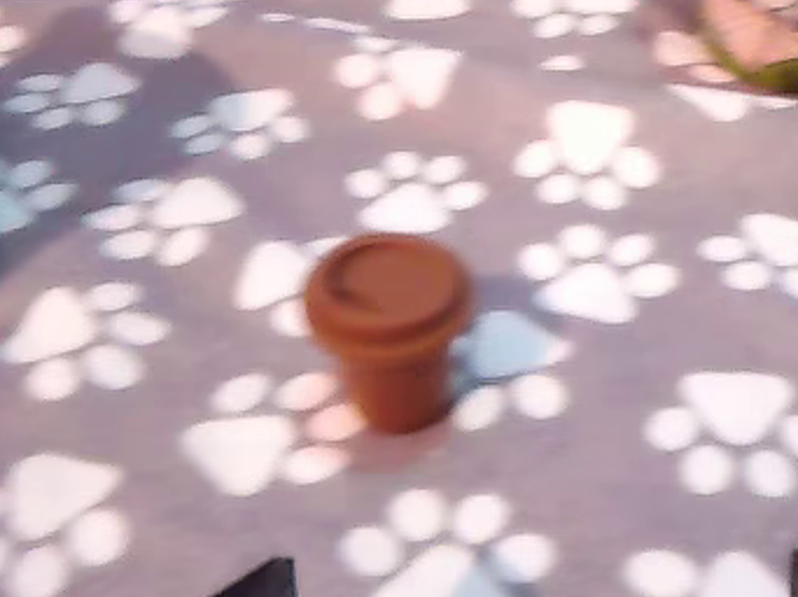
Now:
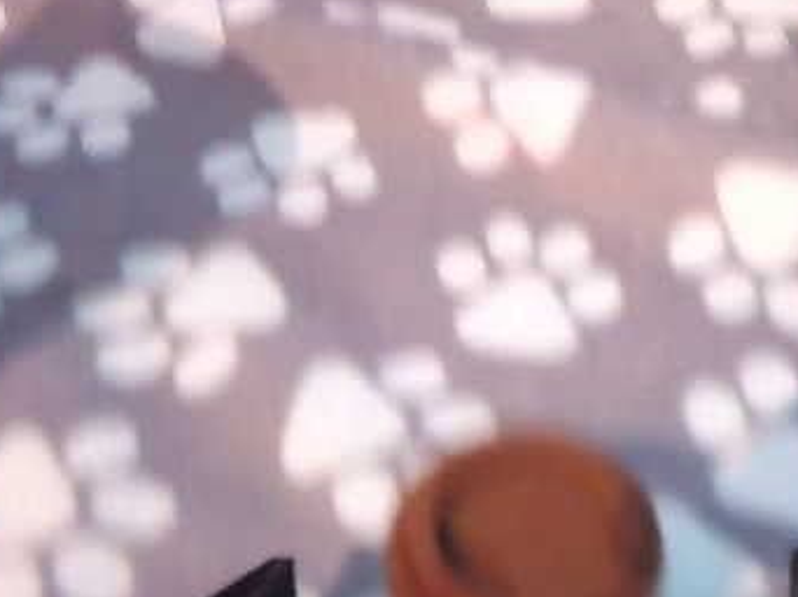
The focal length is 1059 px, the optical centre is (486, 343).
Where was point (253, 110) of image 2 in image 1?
[211, 87]
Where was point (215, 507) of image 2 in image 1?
[193, 327]
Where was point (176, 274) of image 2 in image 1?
[159, 193]
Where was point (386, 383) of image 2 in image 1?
[311, 252]
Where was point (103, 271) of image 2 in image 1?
[105, 194]
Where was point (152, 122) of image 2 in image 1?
[135, 99]
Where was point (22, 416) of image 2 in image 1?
[53, 284]
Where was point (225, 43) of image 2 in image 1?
[188, 44]
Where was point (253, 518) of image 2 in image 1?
[219, 332]
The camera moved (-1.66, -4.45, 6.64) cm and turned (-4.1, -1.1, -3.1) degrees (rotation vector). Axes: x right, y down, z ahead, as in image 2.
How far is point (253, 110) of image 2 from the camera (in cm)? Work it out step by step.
In image 1: (211, 87)
Lens distortion: small
Without the rotation = (211, 87) rotated by (4.1, 1.1, 3.1) degrees = (244, -8)
Disparity in y = -8 − 110 = -118 px
Pixels from centre = -8 − 343 = -351 px
Depth = (focal length × move down − pixels from centre × move ahead) / disparity = (1059 × (-4.45) − (-351) × 6.64) / (-118) = (-4712.55 − (-2330.64)) / (-118) = -2381.91 / (-118) = 20.2 cm
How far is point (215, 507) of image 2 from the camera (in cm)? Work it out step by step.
In image 1: (193, 327)
Lens distortion: small
Without the rotation = (193, 327) rotated by (4.1, 1.1, 3.1) degrees = (217, 236)
Disparity in y = 236 − 507 = -271 px
Pixels from centre = 236 − 343 = -107 px
Depth = (focal length × move down − pixels from centre × move ahead) / disparity = (1059 × (-4.45) − (-107) × 6.64) / (-271) = (-4712.55 − (-710.48)) / (-271) = -4002.07 / (-271) = 14.8 cm
